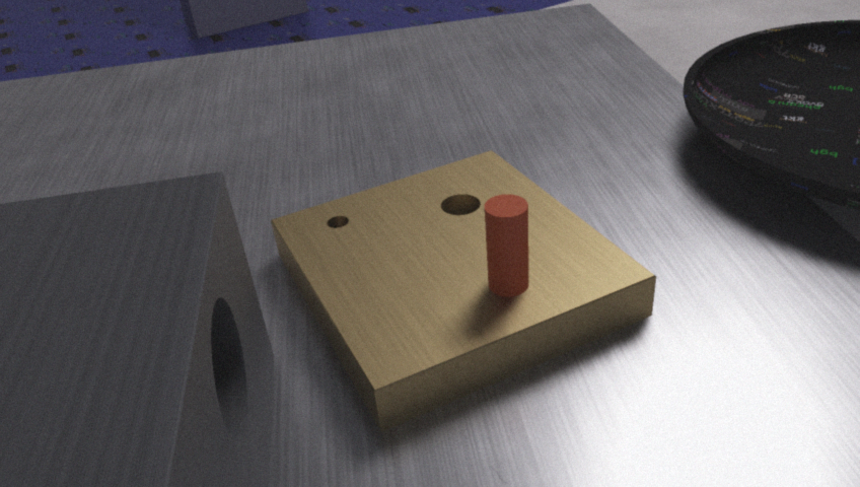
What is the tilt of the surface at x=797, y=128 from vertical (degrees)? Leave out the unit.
90
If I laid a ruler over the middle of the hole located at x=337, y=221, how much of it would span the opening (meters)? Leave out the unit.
0.01
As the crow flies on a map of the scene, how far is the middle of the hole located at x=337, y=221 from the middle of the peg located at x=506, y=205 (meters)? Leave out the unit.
0.08
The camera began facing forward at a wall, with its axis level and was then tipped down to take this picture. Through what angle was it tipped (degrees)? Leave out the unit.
34
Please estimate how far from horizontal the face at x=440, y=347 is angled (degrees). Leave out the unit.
0
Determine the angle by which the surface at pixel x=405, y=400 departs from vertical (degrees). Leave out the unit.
0
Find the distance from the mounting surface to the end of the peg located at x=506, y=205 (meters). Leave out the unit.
0.03
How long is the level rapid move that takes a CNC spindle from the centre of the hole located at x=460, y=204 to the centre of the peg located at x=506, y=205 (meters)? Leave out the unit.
0.06
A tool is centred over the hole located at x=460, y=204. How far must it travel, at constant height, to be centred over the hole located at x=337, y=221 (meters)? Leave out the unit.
0.05
